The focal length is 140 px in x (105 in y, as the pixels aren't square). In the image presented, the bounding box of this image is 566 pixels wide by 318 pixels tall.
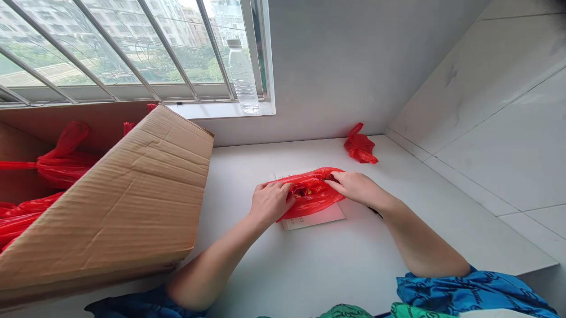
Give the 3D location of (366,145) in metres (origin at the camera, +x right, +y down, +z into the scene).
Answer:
(0.337, -0.073, 0.550)

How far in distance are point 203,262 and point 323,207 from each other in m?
0.248

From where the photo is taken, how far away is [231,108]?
611mm

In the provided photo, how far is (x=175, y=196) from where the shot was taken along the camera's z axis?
253mm

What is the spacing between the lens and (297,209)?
0.325 m

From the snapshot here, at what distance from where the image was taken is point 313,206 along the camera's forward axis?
0.326 meters

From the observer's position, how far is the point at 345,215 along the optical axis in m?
0.357

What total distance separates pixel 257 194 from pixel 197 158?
177 mm

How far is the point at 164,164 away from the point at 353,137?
591mm

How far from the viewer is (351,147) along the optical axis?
0.530 metres

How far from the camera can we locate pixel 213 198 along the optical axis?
544mm

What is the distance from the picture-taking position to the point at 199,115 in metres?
0.623

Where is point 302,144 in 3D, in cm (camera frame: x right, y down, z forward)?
(9.4, -9.1, 65.5)

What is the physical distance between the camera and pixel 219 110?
0.614m

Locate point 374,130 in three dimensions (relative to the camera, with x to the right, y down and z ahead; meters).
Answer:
(0.441, -0.180, 0.653)

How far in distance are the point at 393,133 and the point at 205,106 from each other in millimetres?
825
